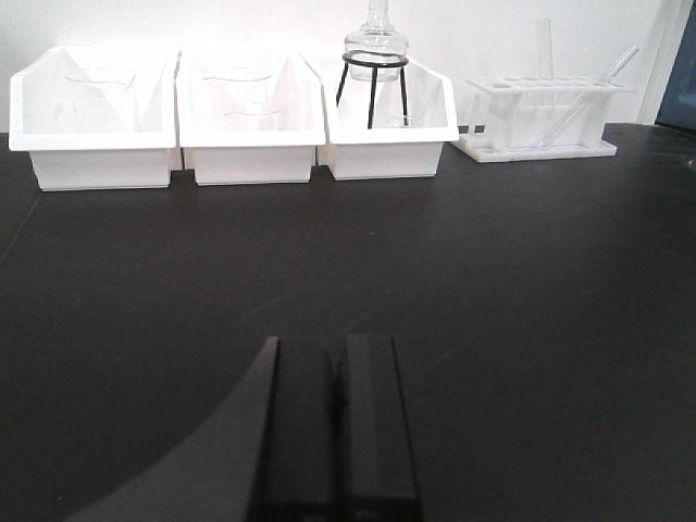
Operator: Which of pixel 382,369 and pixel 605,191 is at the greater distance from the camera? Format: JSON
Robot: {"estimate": "pixel 605,191"}
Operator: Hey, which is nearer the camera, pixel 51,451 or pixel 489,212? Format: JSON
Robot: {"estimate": "pixel 51,451"}
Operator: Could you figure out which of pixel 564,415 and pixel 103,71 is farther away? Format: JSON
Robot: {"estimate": "pixel 103,71"}
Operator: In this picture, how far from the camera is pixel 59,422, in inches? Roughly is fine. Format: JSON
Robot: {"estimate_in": 12}
